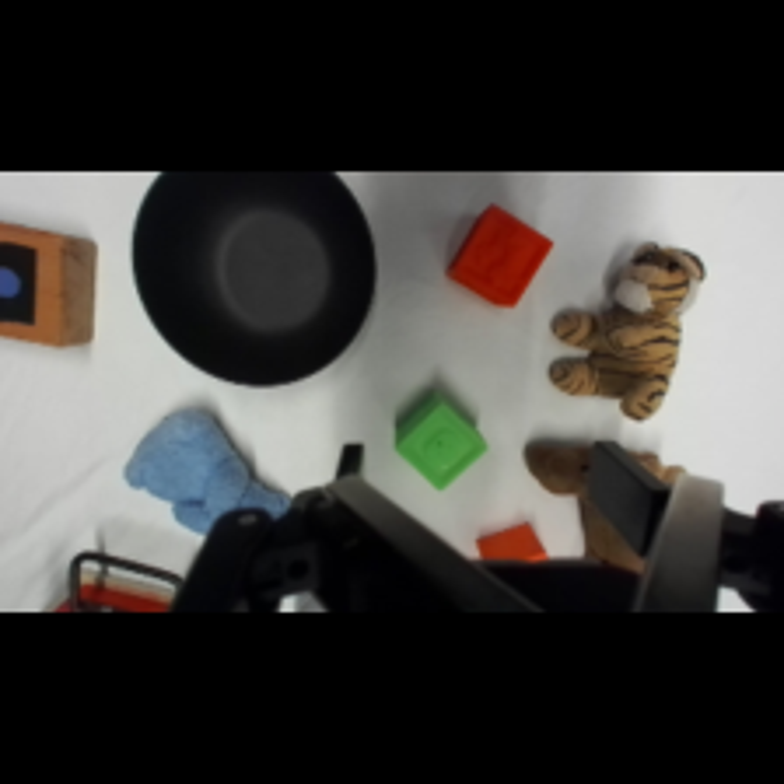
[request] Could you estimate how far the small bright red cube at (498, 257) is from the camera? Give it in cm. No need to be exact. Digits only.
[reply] 32
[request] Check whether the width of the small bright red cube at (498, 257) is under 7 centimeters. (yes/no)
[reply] yes
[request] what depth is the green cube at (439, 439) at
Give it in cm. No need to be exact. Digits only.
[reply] 35
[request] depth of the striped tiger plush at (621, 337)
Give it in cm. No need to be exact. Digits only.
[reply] 32
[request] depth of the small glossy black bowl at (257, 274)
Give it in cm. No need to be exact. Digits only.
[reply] 36
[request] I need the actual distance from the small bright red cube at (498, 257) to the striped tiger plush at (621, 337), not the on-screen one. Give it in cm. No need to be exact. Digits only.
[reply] 11
